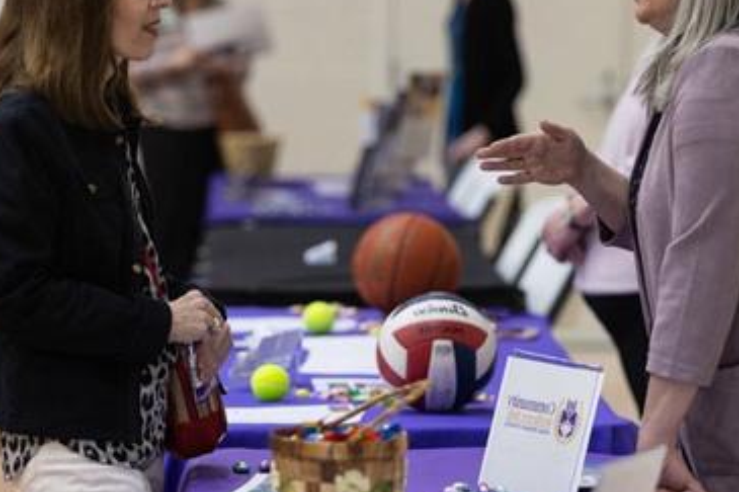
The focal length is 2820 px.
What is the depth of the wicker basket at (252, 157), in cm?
1136.0
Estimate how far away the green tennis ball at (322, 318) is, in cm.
596.0
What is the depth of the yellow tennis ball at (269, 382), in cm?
479.6
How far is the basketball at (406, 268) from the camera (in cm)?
626.3
